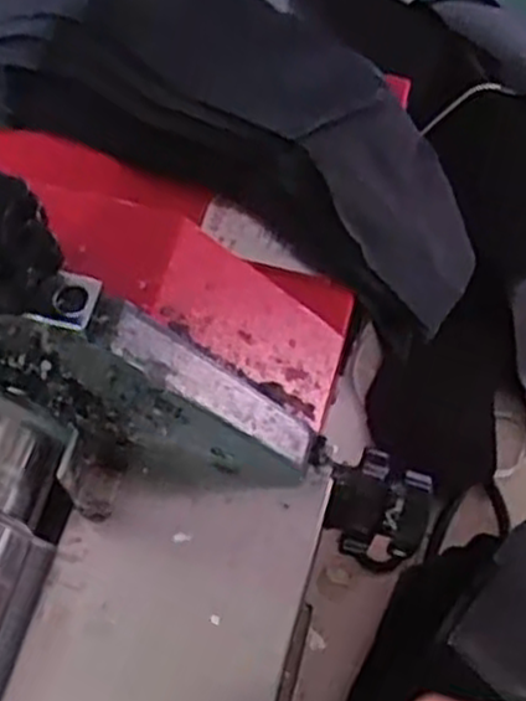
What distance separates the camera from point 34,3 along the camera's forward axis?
453mm

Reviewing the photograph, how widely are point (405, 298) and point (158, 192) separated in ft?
0.415

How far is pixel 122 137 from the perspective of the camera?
435 mm

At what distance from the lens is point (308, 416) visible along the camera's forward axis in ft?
1.262

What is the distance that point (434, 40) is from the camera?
0.605 m

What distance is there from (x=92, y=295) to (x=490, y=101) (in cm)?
38.5

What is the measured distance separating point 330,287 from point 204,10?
0.154 m

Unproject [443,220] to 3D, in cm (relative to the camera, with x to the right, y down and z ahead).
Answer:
(8.7, -6.3, 44.9)

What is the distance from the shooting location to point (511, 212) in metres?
0.619

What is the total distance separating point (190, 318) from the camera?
1.145ft

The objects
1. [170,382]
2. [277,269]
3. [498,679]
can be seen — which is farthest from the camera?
[498,679]

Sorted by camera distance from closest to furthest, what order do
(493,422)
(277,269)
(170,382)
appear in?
1. (170,382)
2. (277,269)
3. (493,422)

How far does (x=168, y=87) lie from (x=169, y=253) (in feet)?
0.408

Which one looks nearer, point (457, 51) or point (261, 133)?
point (261, 133)

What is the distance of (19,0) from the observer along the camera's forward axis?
45.6 centimetres

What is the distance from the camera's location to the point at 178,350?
0.337 meters

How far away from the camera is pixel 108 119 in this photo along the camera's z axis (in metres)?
0.435

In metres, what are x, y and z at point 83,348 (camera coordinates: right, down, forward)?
(-0.062, -0.001, 0.313)

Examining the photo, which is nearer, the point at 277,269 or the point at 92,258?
the point at 92,258

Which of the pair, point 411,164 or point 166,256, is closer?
point 166,256

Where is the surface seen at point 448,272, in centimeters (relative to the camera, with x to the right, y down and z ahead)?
(8.9, -3.7, 44.7)

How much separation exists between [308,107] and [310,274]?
8.0 cm

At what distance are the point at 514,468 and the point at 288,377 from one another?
0.867ft
